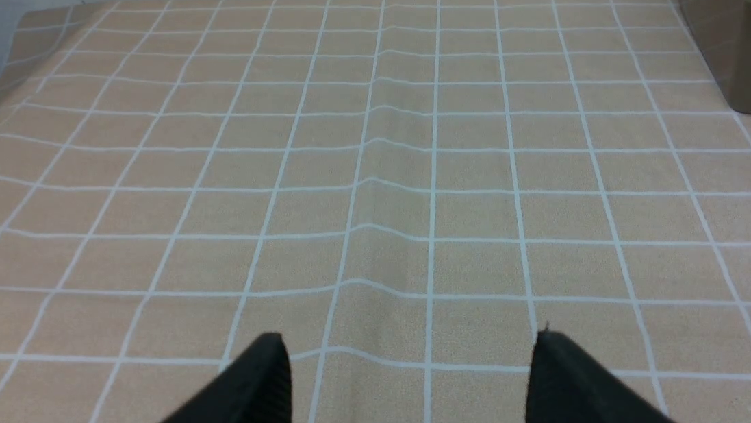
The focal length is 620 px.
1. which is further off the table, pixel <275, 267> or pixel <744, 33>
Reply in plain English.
Of pixel <275, 267> and pixel <744, 33>, pixel <744, 33> is higher.
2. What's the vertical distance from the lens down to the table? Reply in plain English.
The camera is 23.6 cm above the table.
